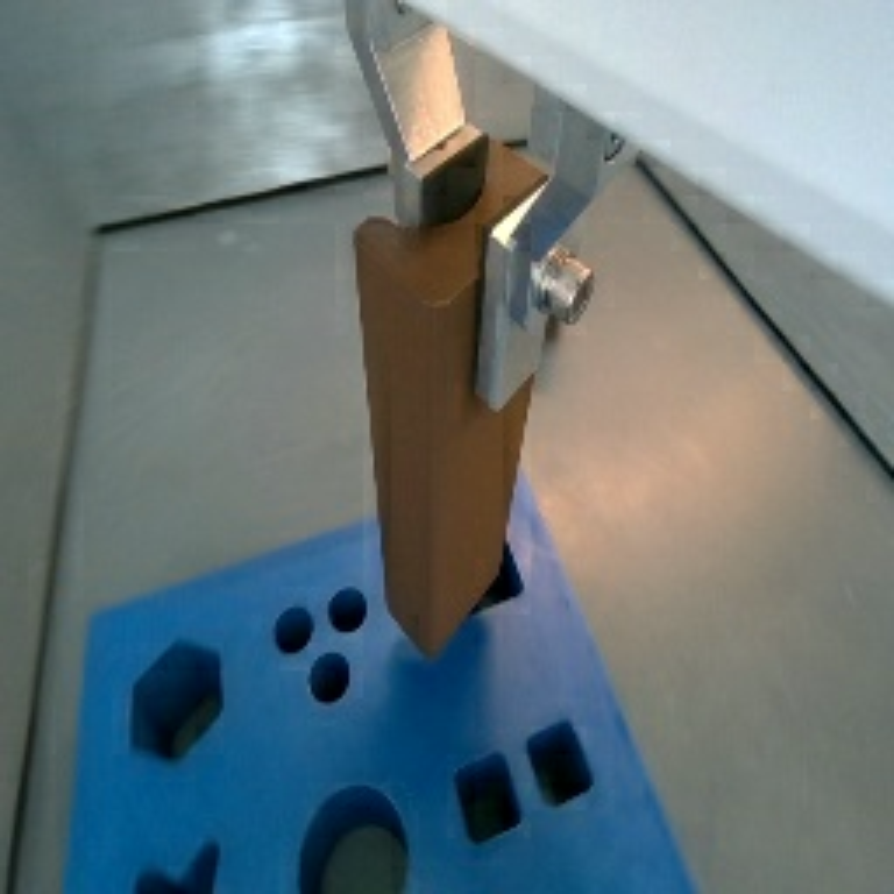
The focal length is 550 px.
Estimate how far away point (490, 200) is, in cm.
13.9
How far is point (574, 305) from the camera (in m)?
0.111
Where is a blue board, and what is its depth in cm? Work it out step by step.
Position in the image: (246, 717)
Endpoints: (85, 687), (609, 687)
Size in pixels = 609 - 85 = 524 px
True size ≈ 23.7 cm
Distance from the camera = focal length * true size / size in pixels = 550 * 23.7 / 524 = 24.9 cm
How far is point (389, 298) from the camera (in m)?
0.127
